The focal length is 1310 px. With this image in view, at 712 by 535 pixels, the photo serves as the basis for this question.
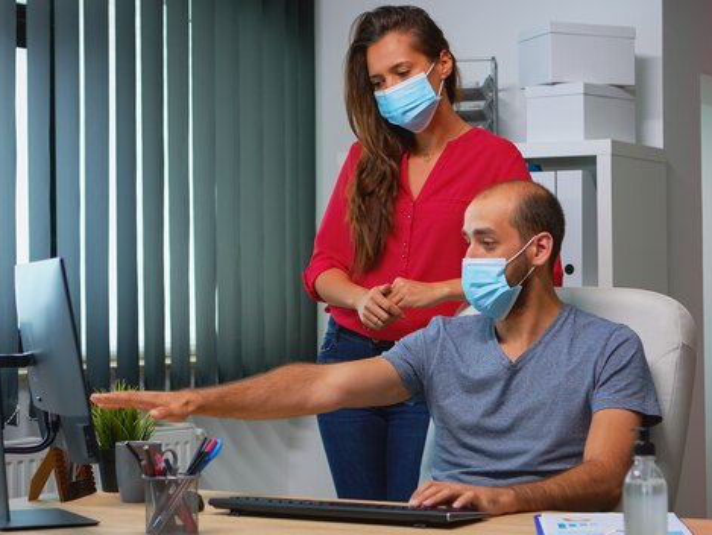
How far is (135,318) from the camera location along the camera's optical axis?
13.1 feet

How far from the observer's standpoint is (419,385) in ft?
7.48

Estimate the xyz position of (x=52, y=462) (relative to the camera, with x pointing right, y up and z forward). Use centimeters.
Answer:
(-52, -33, 223)

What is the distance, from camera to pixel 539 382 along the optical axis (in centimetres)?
213

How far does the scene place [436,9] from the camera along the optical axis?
14.4 ft

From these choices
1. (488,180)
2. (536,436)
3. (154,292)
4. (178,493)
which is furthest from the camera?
(154,292)

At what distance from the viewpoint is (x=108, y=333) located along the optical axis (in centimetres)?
388

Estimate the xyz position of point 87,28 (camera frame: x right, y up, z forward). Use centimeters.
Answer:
(-80, 71, 386)

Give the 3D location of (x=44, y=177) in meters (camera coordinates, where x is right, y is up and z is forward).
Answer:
(-0.89, 0.26, 3.71)

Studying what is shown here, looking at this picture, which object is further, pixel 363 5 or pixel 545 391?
pixel 363 5

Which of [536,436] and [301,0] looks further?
[301,0]

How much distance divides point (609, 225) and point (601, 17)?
81 cm

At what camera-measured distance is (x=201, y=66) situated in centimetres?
422

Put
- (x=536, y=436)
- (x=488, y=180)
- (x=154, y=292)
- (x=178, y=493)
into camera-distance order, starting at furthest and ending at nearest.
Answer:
1. (x=154, y=292)
2. (x=488, y=180)
3. (x=536, y=436)
4. (x=178, y=493)

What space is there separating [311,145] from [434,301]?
7.52 feet

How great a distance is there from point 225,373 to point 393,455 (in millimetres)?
1923

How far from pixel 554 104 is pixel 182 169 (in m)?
1.19

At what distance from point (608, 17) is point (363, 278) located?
182 cm

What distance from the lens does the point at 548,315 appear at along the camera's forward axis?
2230 millimetres

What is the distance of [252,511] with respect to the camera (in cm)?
190

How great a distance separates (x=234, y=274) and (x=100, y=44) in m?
0.89

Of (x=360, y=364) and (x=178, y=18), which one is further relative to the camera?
(x=178, y=18)

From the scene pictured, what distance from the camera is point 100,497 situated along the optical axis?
221 cm
